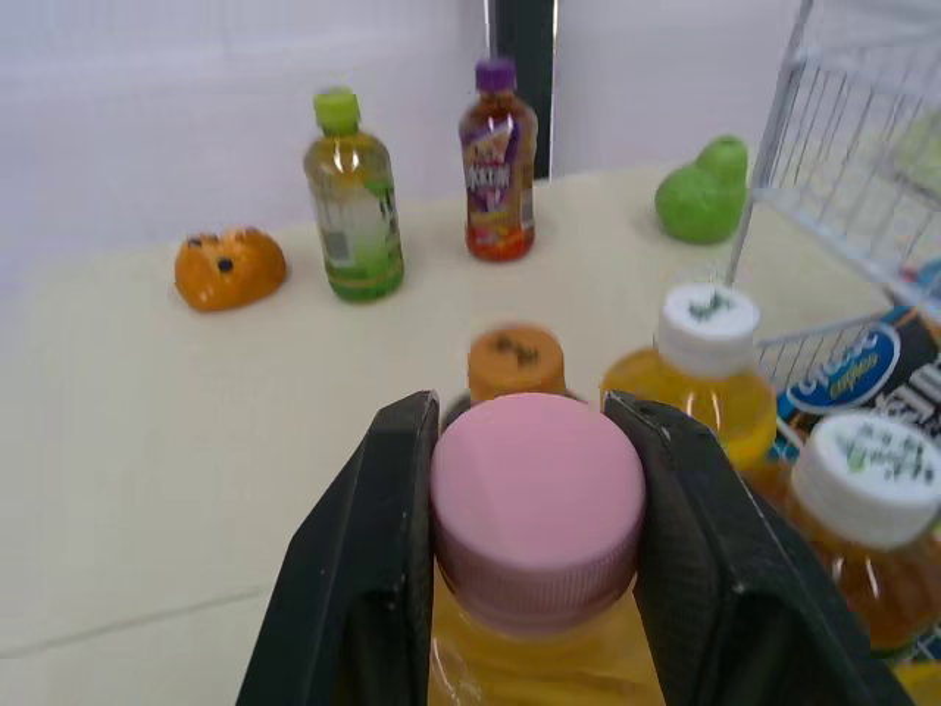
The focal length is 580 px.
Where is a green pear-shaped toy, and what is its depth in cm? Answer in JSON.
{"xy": [700, 199], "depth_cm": 48.6}
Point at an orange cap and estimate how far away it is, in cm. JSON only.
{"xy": [515, 359], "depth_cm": 17.4}
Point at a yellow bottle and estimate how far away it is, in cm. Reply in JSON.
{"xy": [697, 371], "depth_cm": 18.5}
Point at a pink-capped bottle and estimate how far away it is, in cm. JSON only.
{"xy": [537, 478], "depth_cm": 7.8}
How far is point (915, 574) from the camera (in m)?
0.144
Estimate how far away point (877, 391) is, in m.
0.252
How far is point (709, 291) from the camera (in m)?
0.190
